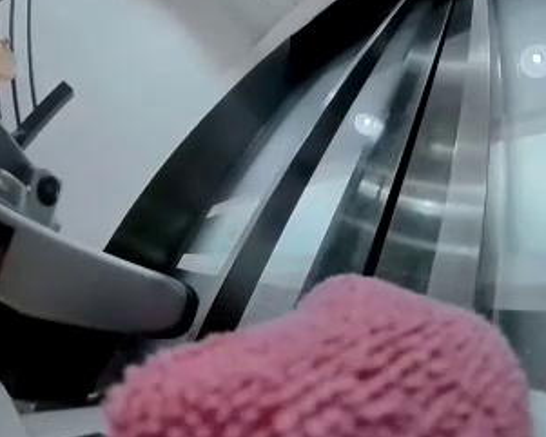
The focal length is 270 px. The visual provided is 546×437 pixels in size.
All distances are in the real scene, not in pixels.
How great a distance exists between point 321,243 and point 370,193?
0.09 metres

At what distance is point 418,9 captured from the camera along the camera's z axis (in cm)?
63.4

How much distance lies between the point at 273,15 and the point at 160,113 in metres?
2.65

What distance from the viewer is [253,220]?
1.072 ft

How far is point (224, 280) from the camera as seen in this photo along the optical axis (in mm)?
294

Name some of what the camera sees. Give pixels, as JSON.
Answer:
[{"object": "handle", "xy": [476, 120]}]

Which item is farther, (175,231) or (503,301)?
(175,231)

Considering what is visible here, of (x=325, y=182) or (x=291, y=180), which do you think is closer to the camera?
(x=291, y=180)

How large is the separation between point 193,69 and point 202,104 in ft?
2.03

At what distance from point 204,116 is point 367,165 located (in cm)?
93.3

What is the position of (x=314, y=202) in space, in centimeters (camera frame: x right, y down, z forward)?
(6.4, -2.6, 42.8)

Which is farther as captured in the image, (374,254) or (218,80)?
(218,80)

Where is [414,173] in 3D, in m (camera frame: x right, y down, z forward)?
(0.156, -0.053, 0.277)

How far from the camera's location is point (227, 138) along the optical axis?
117.2 centimetres

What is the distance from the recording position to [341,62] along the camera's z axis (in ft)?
3.33

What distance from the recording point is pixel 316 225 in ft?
1.24

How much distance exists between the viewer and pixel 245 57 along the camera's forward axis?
4.85m

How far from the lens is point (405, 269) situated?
216mm
